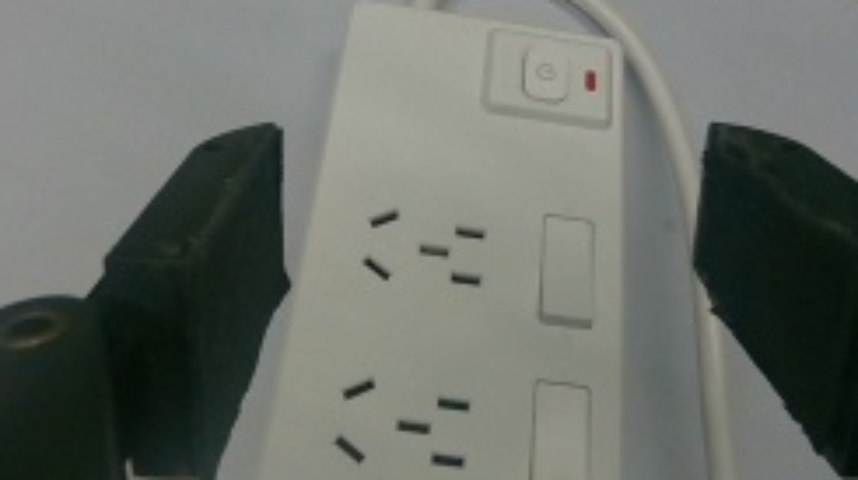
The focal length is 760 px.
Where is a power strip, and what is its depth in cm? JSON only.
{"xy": [443, 443], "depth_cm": 17.8}
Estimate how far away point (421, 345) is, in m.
0.188
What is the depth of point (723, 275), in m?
0.091
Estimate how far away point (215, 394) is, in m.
0.072
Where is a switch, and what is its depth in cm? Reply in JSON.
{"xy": [565, 310], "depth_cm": 19.3}
